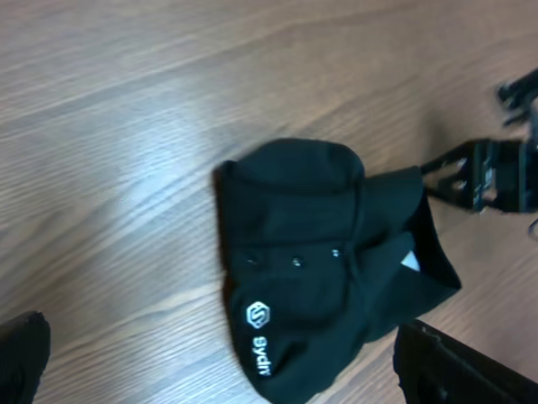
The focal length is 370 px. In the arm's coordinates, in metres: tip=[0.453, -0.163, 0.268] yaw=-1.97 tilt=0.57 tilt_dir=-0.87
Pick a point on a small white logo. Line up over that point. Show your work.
Small white logo: pixel (259, 310)
Spot straight below the gripper: (143, 249)
Error right in the picture ≈ 0.109 m
Error up in the picture ≈ -0.057 m
Picture right, in the arm's axes = (cos(yaw), sin(yaw)) = (cos(-1.97), sin(-1.97)) = (-0.389, -0.921)
Picture up, in the arm's axes = (-sin(yaw), cos(yaw)) = (0.921, -0.389)
Move = error right × picture right + error up × picture up = 0.109 × (-0.389, -0.921) + (-0.057) × (0.921, -0.389) = (-0.095, -0.078) m
Target = tip + move = (0.453, -0.163) + (-0.095, -0.078) = (0.358, -0.241) m
Length of the move = √((-0.095)² + (-0.078)²) = 0.123 m
Lined up to begin with (within 0.02 m)? 0.123 ≥ 0.02, so no
